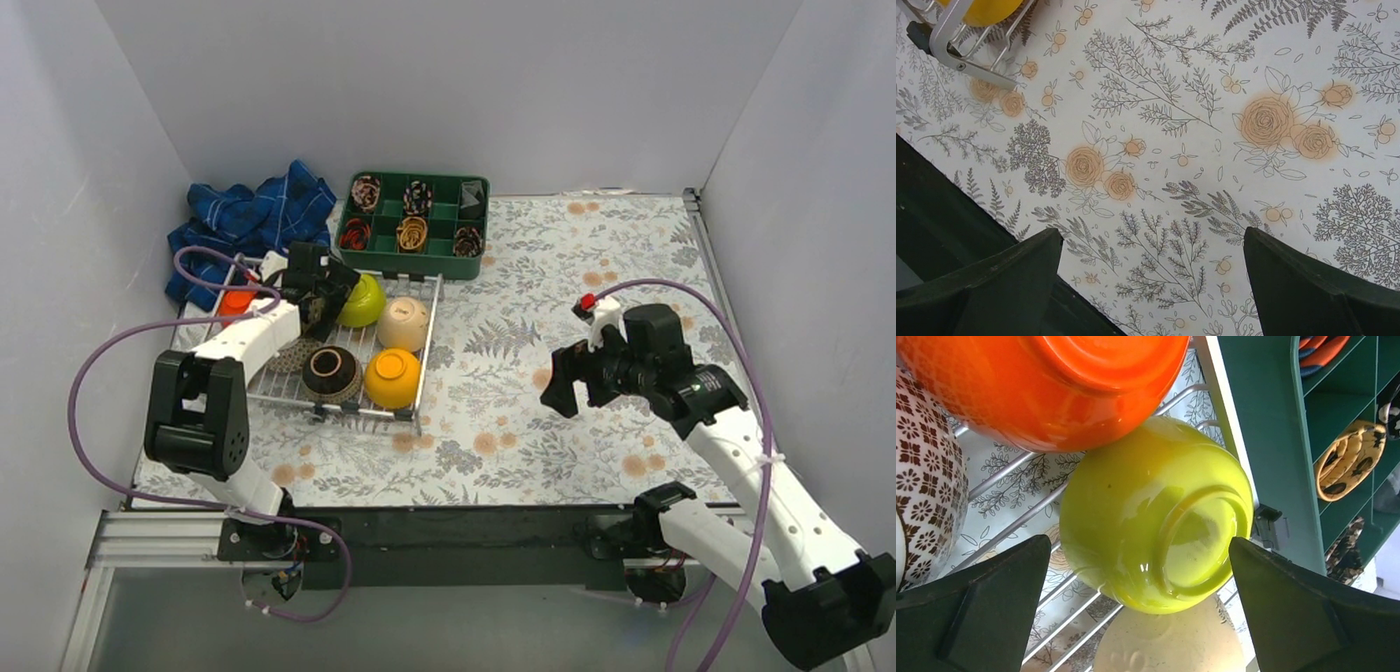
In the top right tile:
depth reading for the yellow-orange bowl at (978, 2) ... 25.5 centimetres
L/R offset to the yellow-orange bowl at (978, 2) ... Left 13.8 centimetres
